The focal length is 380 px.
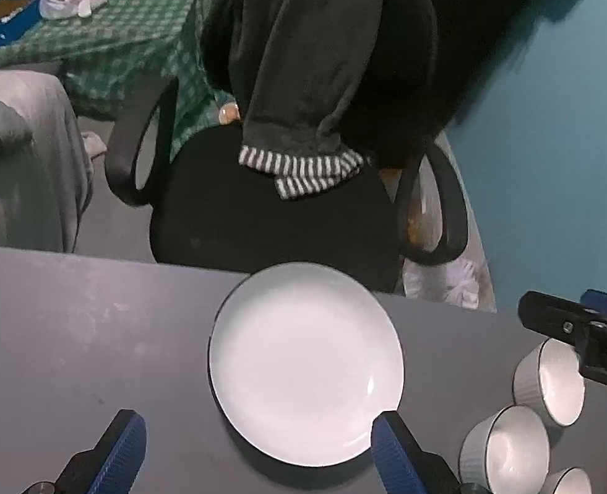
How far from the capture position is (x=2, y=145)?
0.59m

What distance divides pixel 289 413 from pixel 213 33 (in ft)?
2.10

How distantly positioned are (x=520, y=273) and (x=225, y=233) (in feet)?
2.12

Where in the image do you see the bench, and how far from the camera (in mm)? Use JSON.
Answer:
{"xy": [60, 367], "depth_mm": 272}

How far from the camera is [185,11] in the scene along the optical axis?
3.991ft

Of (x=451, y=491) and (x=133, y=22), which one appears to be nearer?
(x=451, y=491)

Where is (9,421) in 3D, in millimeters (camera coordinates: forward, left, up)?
(230, 253, -141)

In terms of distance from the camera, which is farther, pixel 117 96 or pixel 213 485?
pixel 117 96

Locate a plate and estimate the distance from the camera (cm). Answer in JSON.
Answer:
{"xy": [305, 362], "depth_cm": 32.9}

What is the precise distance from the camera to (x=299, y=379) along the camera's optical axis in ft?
1.05

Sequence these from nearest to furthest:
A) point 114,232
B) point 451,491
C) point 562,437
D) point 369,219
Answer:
point 451,491 < point 562,437 < point 369,219 < point 114,232

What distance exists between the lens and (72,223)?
3.312ft

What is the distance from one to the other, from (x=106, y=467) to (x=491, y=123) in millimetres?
1078

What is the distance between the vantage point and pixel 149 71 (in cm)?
118.6

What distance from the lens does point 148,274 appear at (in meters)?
0.34

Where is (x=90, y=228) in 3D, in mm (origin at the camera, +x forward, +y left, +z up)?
(1062, 659, 80)

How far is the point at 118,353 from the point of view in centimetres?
29.6

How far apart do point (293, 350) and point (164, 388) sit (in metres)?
0.12

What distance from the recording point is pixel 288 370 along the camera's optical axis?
0.32 m
